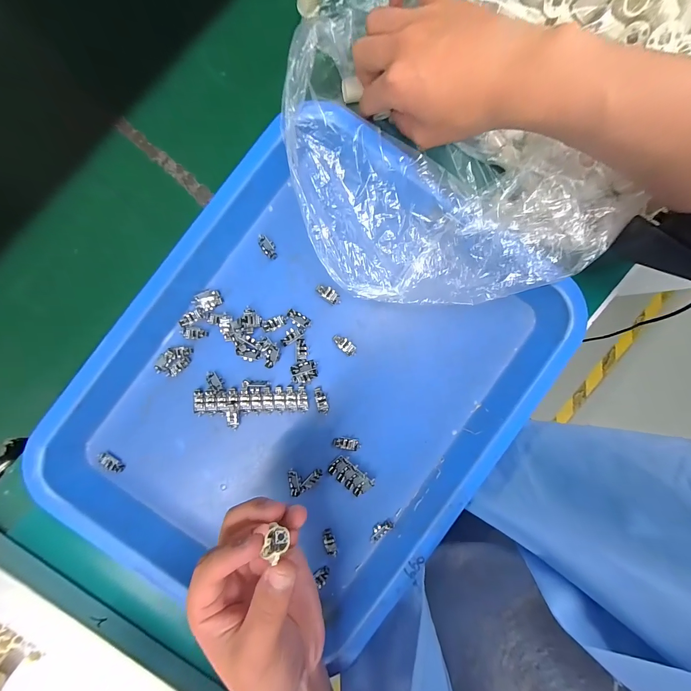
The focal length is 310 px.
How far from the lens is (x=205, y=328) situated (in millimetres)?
303

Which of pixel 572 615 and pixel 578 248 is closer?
pixel 572 615

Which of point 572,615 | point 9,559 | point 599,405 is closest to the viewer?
point 572,615

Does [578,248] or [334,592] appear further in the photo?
[334,592]

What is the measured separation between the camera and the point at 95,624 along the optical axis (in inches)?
11.26

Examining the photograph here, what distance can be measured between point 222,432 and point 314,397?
0.097 metres

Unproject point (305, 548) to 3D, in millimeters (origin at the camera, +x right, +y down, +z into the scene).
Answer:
(-39, 197, 300)

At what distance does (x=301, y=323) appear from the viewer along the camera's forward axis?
0.300 meters

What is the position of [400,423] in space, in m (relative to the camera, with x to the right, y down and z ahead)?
(0.056, 0.079, 0.315)

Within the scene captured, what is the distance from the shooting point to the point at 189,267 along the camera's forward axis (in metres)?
0.281

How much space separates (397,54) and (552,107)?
118 millimetres

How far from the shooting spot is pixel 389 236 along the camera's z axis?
0.308 m

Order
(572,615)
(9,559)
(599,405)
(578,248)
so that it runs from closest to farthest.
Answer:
1. (572,615)
2. (578,248)
3. (9,559)
4. (599,405)

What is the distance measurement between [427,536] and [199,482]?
0.223m

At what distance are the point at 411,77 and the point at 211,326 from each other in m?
0.263

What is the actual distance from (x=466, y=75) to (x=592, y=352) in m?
1.185

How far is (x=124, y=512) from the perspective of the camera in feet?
0.951

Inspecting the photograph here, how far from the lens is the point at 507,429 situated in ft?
0.912

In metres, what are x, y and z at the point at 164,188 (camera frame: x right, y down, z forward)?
(-0.182, -0.158, 0.311)

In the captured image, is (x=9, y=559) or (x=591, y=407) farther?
(x=591, y=407)

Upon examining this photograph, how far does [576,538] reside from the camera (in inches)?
7.81

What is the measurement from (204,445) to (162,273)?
0.168 meters

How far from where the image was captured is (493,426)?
285 millimetres
